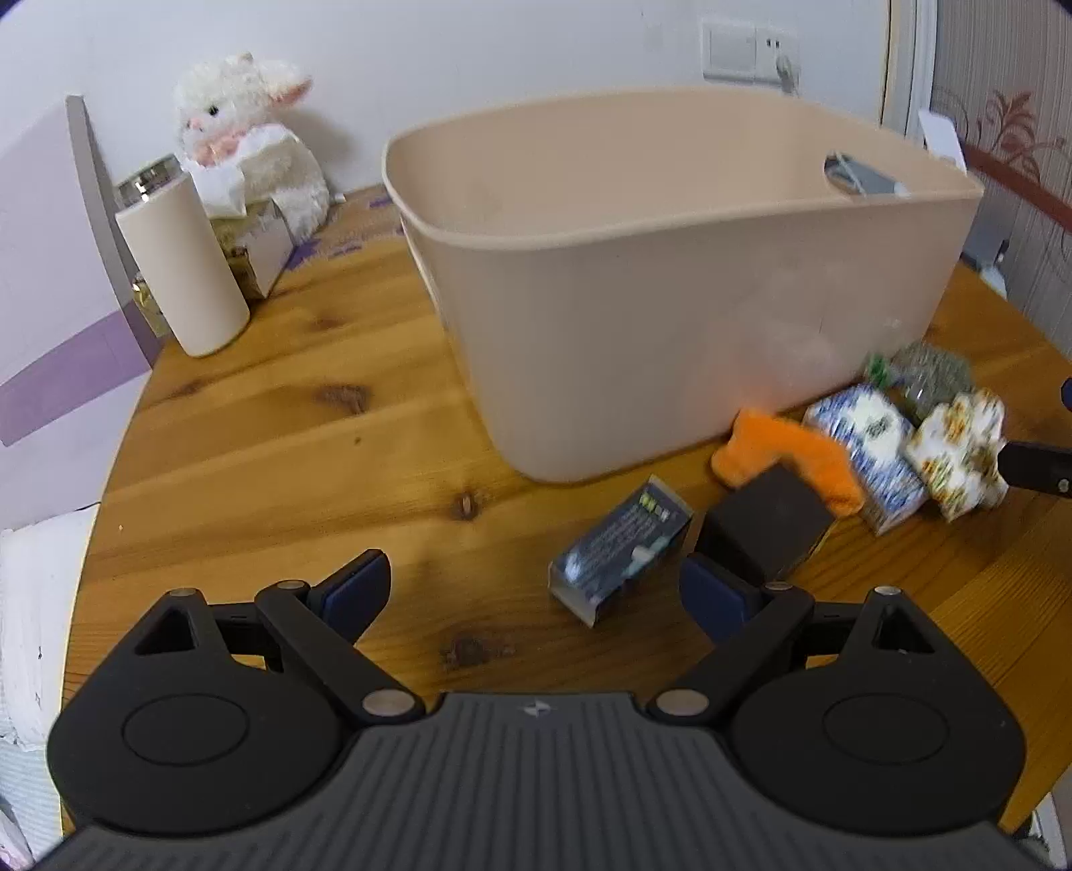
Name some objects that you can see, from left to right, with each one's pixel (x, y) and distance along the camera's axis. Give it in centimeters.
white cylindrical bottle: [165, 225]; 24.7 cm
white plush toy: [236, 155]; 35.2 cm
tissue box: [256, 246]; 35.8 cm
beige plastic bin: [611, 278]; 12.7 cm
tissue box: [652, 522]; 17.1 cm
orange cloth: [758, 440]; 17.9 cm
black cube box: [765, 528]; 15.6 cm
tissue box: [874, 432]; 18.8 cm

